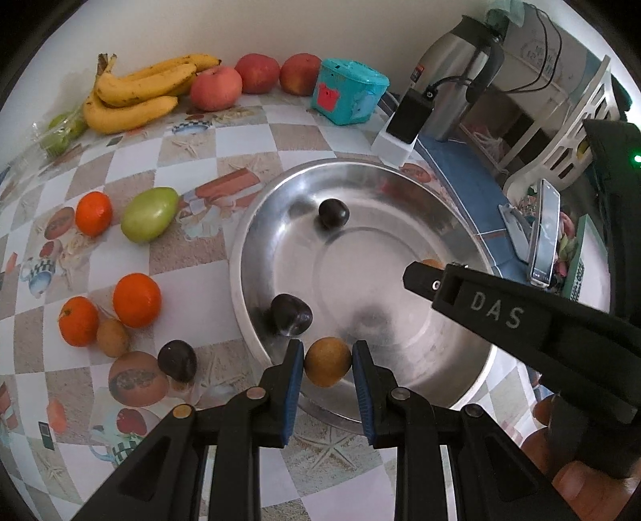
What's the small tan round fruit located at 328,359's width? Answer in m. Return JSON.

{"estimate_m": 0.025}

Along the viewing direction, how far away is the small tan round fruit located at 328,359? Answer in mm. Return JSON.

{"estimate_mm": 113}

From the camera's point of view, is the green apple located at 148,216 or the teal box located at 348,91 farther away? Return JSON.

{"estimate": "teal box"}

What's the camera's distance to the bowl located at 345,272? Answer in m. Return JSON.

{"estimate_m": 0.203}

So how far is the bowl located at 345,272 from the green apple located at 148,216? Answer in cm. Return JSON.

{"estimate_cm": 16.5}

